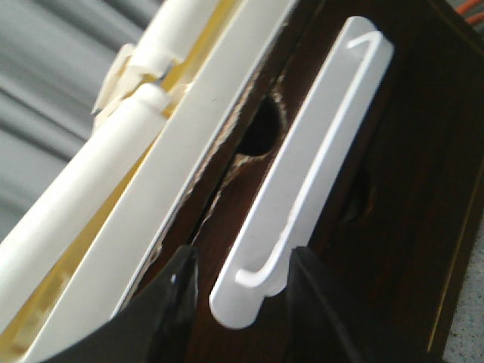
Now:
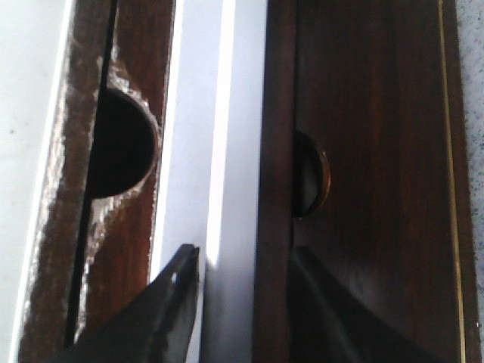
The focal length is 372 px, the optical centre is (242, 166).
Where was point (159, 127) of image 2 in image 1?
[286, 128]
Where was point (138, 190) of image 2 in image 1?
[262, 158]
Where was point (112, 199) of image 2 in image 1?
[248, 157]
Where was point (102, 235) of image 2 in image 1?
[236, 174]
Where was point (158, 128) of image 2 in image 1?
[285, 128]
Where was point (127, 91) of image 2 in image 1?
[278, 101]
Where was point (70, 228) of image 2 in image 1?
[224, 162]
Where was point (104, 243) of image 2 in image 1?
[235, 178]
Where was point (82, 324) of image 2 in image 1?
[208, 216]
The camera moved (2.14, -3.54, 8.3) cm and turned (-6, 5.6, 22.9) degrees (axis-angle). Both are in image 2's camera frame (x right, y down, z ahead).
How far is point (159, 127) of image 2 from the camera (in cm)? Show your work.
In image 1: (286, 128)
Lens distortion: small
Without the rotation = (286, 128) rotated by (6, -5.6, -22.9) degrees = (225, 82)
Parallax in x = 225 - 159 = 66 px
Pixels from centre = 225 - 242 = -17 px
Depth = (focal length * move right - pixels from centre * move ahead) / parallax = (372 * 2.14 - (-17) * 8.3) / 66 = (796.08 - (-141.1)) / 66 = 937.18 / 66 = 14.2 cm
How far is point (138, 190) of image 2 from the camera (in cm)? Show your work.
In image 1: (262, 158)
Lens distortion: small
Without the rotation = (262, 158) rotated by (6, -5.6, -22.9) degrees = (214, 120)
Parallax in x = 214 - 138 = 76 px
Pixels from centre = 214 - 242 = -28 px
Depth = (focal length * move right - pixels from centre * move ahead) / parallax = (372 * 2.14 - (-28) * 8.3) / 76 = (796.08 - (-232.4)) / 76 = 1028.48 / 76 = 13.5 cm
